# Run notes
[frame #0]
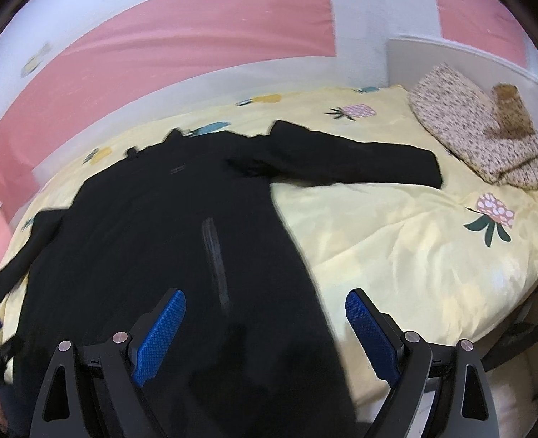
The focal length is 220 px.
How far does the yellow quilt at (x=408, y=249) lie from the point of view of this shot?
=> 24.0 cm.
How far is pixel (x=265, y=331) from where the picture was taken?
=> 17.0 cm.
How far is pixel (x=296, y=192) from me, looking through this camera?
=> 37.0 cm.
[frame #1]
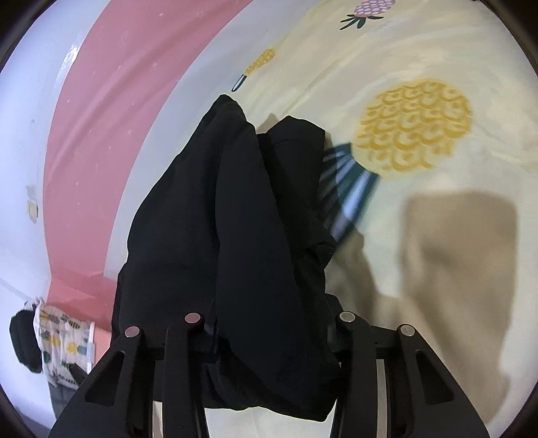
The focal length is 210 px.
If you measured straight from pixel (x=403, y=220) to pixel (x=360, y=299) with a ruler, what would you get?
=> 5.3 cm.
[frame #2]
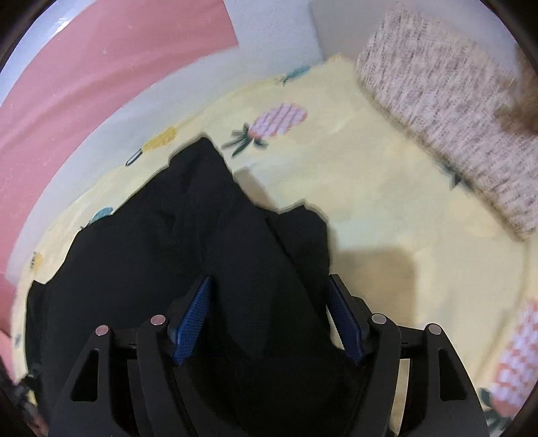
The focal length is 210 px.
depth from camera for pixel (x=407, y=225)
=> 19.3 cm.
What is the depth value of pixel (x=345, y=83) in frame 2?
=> 43.4 cm.
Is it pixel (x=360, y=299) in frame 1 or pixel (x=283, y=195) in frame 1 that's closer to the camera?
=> Pixel (x=360, y=299) in frame 1.
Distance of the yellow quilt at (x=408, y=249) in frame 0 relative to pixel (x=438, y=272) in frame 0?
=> 5.2 cm.
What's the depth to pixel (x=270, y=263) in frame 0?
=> 23.1 cm.
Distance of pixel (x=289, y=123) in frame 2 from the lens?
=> 39.6 cm.
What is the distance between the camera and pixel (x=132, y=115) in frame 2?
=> 48.5 cm.
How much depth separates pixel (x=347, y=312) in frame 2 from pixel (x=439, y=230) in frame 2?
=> 9.9 cm.
